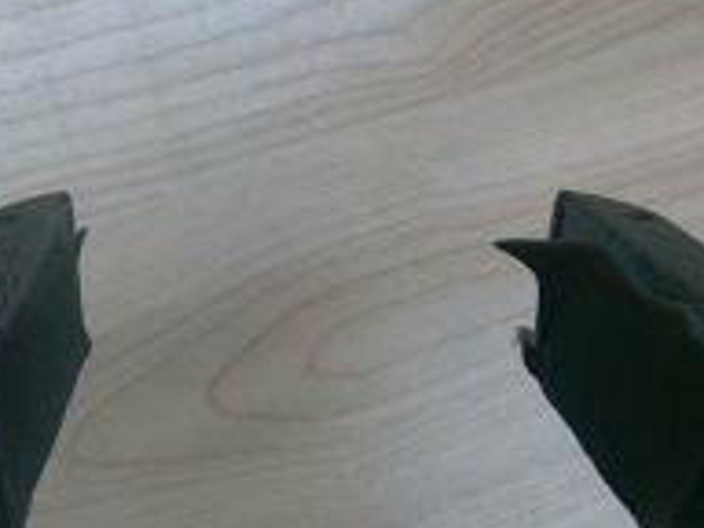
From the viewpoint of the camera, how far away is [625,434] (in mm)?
95

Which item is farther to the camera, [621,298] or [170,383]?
[170,383]

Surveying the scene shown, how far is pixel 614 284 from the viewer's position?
3.80 inches

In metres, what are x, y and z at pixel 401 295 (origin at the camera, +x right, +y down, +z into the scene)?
(0.010, 0.007, 0.170)

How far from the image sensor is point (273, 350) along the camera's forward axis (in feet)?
0.537

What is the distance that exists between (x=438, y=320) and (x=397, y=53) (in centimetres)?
5.9

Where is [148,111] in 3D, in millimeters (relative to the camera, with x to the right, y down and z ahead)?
(-44, -32, 166)

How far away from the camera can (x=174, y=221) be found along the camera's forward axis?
164 mm

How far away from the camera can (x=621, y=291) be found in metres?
0.095

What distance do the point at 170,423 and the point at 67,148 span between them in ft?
0.201

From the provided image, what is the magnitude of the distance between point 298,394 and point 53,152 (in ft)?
0.237

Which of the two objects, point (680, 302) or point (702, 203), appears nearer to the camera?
point (680, 302)

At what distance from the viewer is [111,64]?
166mm

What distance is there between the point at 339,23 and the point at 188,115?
0.039m

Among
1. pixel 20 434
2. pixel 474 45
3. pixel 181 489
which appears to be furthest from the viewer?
pixel 474 45

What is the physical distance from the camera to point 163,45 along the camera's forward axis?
169mm

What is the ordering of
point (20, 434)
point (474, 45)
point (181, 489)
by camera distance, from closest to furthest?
point (20, 434) < point (181, 489) < point (474, 45)

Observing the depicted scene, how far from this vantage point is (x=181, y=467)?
0.157m

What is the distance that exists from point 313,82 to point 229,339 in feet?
0.192

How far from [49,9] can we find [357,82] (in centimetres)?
6.9

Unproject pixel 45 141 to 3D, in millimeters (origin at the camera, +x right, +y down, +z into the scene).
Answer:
(-65, -26, 162)

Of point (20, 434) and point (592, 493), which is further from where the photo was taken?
point (592, 493)

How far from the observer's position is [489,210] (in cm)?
17.6
